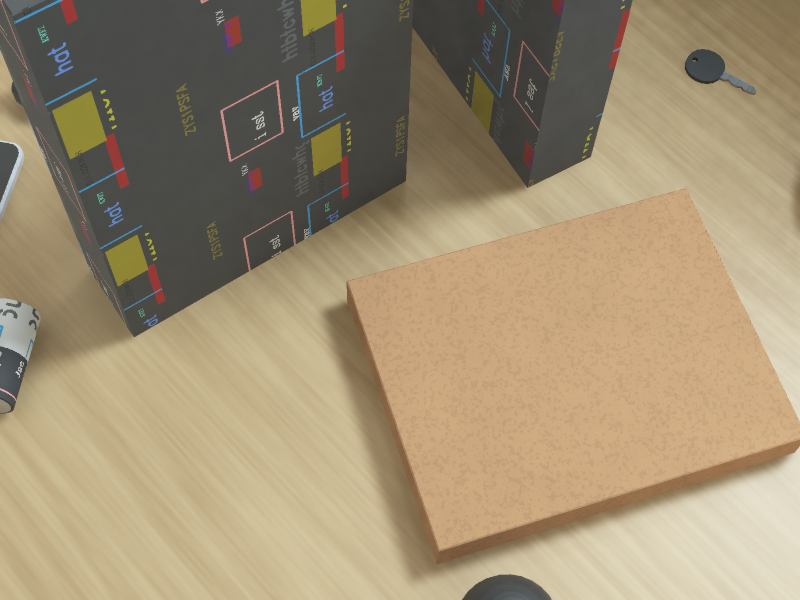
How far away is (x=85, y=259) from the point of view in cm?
81.9

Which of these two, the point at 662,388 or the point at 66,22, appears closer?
the point at 66,22

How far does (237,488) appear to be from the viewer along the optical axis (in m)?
0.769

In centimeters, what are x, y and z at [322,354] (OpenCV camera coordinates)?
(-4.7, 3.3, 80.9)

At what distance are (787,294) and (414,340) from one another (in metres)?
0.243

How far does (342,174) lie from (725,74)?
28.8 cm

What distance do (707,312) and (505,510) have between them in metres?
0.178

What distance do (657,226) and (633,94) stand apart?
0.123m

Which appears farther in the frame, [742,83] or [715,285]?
[742,83]

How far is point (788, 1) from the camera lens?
3.084ft

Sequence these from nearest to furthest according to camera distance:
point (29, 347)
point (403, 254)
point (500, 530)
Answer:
1. point (500, 530)
2. point (29, 347)
3. point (403, 254)

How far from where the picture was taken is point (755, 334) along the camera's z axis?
790 millimetres

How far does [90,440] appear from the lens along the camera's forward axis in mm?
781

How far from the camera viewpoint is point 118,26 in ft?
1.904

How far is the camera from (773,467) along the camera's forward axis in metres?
0.781

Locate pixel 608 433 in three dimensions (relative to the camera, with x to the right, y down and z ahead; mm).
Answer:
(120, 77, 760)

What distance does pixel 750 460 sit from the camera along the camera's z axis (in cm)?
76.8
